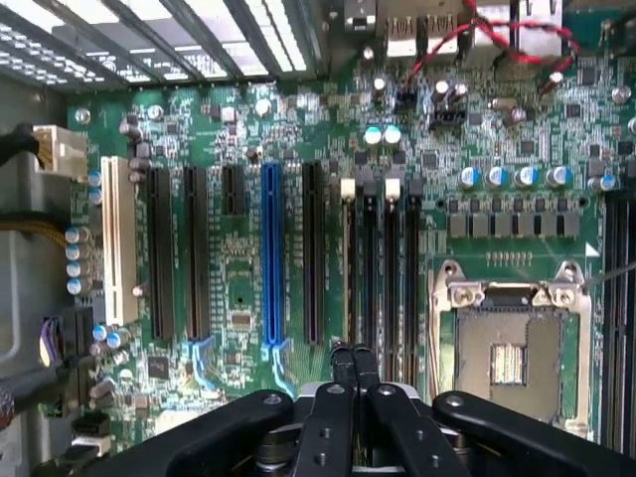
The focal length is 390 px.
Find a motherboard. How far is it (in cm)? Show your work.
Pixel: (263, 226)
Edges: (71, 237), (605, 225)
Size in the image = √((605 - 71)² + (237 - 225)²) = 534 px
True size ≈ 26.9 cm
Depth = focal length · true size / size in the image = 390 · 26.9 / 534 = 19.6 cm
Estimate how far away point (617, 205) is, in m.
0.179
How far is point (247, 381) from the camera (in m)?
0.208
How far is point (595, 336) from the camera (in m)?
0.187
